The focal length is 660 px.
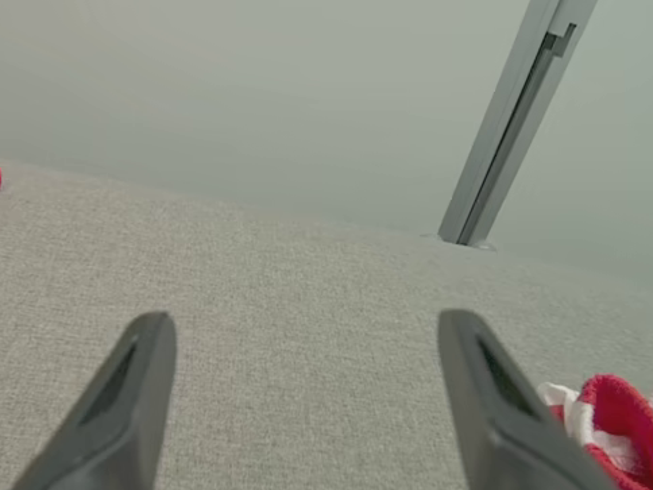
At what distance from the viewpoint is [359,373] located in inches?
11.54

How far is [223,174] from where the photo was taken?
2.333ft

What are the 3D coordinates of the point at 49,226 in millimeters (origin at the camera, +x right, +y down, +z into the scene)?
(-142, -9, 341)

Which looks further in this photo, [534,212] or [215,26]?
[534,212]

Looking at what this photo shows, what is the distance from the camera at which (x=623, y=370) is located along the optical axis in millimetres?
356

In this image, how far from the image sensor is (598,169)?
75.5 centimetres

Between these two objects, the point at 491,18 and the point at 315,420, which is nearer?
the point at 315,420

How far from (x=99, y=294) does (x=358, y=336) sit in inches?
4.70

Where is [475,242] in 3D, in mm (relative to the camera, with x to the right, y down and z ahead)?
(175, -2, 789)

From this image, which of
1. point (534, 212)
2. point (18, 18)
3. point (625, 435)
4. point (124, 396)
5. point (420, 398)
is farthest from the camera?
point (534, 212)

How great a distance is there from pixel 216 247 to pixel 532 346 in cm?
17.6

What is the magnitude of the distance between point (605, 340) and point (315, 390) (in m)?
0.20

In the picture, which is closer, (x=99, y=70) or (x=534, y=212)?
(x=99, y=70)

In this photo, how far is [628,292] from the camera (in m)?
0.47

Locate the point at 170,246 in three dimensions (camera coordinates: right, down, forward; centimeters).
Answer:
(-8.2, 0.1, 35.3)

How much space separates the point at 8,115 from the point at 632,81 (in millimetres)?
640

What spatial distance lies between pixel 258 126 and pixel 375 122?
122mm

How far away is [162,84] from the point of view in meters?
0.66

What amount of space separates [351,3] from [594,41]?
0.836 feet

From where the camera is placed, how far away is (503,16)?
65.4cm

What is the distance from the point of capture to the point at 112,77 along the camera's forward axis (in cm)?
64.9

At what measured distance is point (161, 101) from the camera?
66.5 centimetres

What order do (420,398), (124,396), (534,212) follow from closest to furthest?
(124,396) → (420,398) → (534,212)
